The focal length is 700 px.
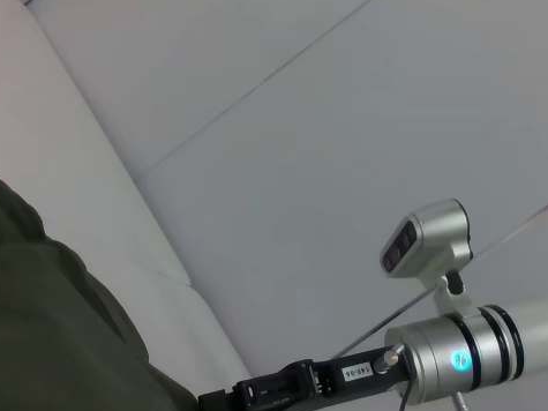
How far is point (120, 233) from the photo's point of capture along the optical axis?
2.661 feet

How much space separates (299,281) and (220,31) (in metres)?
0.422

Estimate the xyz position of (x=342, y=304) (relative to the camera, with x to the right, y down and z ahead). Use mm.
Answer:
(89, 130, 926)

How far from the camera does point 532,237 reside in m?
0.884

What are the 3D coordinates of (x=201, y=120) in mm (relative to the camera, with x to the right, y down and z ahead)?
(-111, -130, 1068)

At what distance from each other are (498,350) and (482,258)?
358 millimetres

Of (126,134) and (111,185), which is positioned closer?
(111,185)

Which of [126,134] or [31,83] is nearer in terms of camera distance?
[31,83]

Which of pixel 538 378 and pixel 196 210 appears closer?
pixel 538 378

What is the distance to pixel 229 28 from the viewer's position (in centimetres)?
109.9

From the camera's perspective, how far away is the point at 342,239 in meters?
0.951

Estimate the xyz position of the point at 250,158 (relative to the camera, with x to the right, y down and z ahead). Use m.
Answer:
(-0.034, -0.069, 1.026)

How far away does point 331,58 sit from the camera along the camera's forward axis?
103.7cm

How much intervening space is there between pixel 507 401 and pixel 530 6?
523mm

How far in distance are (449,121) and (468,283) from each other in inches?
8.68

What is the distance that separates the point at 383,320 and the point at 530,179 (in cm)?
25.7

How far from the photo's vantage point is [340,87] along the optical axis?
3.341ft

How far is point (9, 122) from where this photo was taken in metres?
0.720

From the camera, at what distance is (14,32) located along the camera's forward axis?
3.307ft

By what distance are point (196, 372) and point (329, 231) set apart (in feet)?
1.025

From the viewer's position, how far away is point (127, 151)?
1088mm
